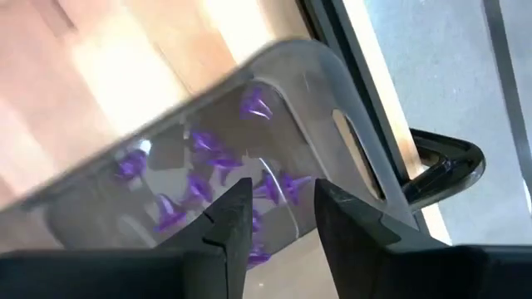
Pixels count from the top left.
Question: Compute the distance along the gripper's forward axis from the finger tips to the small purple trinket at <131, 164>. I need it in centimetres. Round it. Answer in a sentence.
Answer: Counting only the direction the gripper points, the small purple trinket at <131, 164> is ahead of the jaw tips by 6 cm.

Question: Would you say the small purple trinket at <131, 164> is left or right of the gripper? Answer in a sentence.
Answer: In the photo, the small purple trinket at <131, 164> is found to the left of the gripper.

